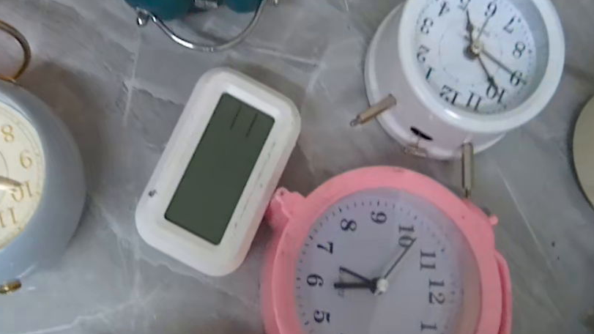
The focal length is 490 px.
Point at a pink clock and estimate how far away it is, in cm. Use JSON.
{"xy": [386, 276], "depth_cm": 22.9}
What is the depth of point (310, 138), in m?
0.269
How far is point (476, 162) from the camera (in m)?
0.274
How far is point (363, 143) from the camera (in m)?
0.271
